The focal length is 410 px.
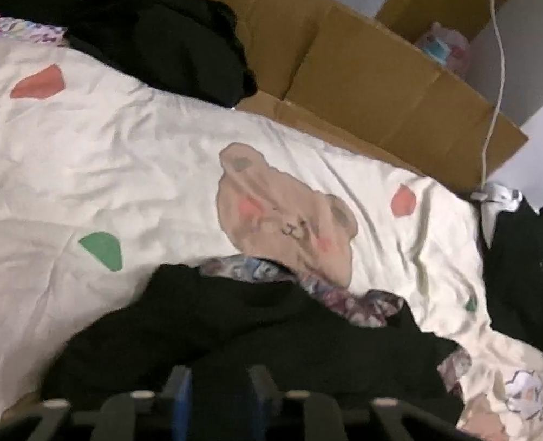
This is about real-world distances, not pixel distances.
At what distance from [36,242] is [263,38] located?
19.33 inches

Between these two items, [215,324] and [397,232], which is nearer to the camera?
[215,324]

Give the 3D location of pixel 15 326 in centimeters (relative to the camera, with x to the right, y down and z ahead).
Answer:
(-23.7, 9.3, 30.4)

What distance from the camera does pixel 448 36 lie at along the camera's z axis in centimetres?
76.3

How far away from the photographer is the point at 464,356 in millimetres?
500

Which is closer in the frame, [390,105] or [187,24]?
[187,24]

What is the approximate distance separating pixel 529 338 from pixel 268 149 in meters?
0.585

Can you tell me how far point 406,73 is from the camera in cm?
62.5

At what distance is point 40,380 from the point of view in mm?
289

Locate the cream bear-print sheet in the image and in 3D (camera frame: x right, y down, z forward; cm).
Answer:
(59,171), at (-24.1, -6.4, 41.0)

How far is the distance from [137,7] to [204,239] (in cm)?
36.1

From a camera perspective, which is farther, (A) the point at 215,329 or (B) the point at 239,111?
(B) the point at 239,111

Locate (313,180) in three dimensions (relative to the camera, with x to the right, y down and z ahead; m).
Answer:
(0.063, -0.060, 0.591)

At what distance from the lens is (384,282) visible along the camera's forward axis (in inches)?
21.47

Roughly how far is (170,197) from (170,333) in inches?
7.09

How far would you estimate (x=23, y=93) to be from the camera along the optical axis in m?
0.402

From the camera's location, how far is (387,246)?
58.6 cm

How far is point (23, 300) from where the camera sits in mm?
321
